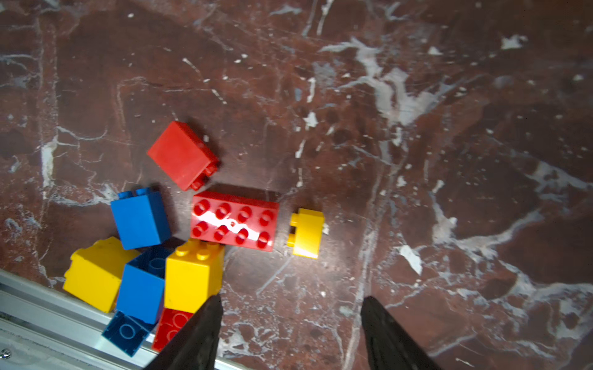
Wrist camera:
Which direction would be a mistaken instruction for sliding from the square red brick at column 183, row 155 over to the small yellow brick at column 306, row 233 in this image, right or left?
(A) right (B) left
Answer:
(B) left
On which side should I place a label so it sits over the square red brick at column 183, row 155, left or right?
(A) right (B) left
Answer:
(B) left
